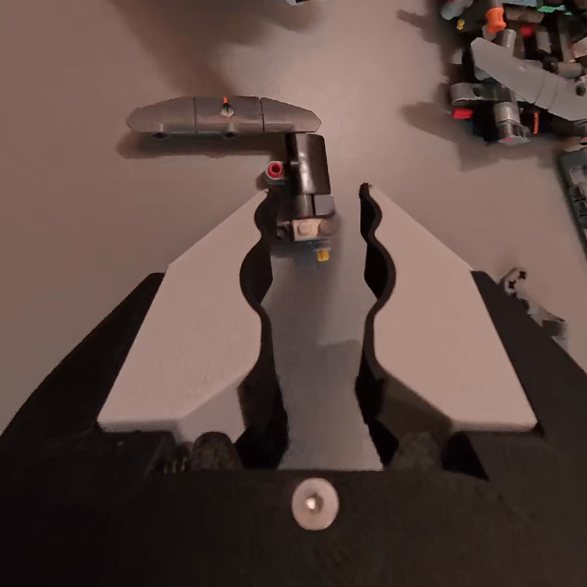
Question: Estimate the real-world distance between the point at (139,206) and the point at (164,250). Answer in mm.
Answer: 18mm

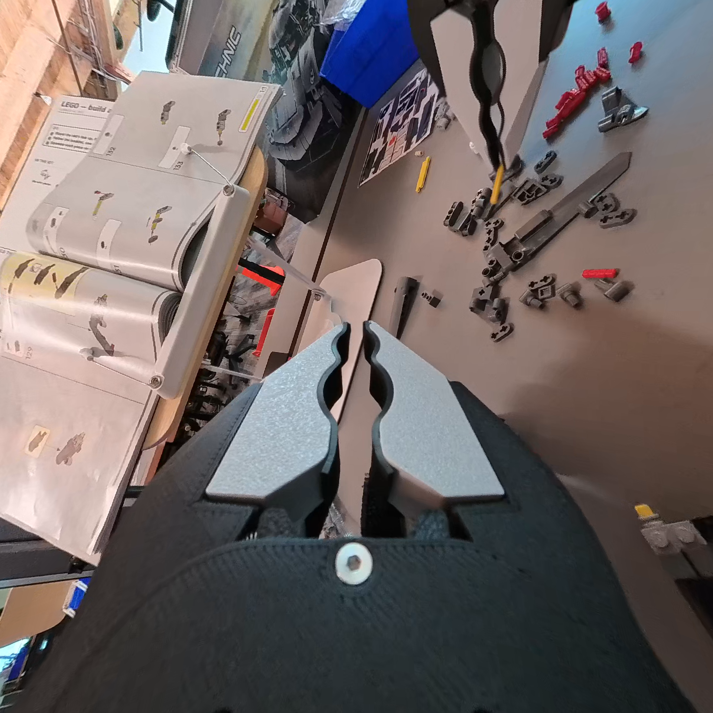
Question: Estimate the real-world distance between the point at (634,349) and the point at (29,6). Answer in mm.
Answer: 7154mm

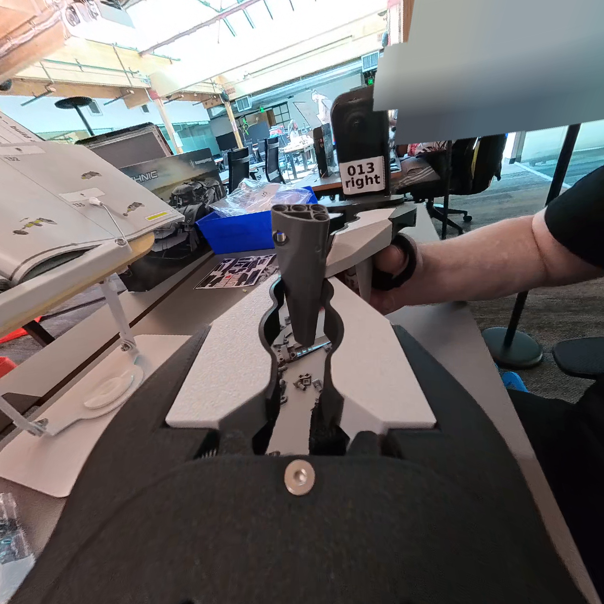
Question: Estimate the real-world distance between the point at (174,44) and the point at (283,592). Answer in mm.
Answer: 7043mm

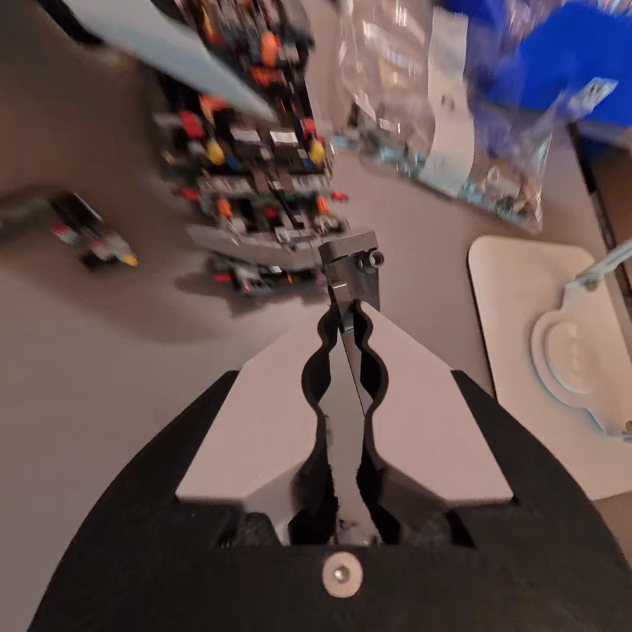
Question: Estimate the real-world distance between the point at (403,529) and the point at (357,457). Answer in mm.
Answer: 151mm

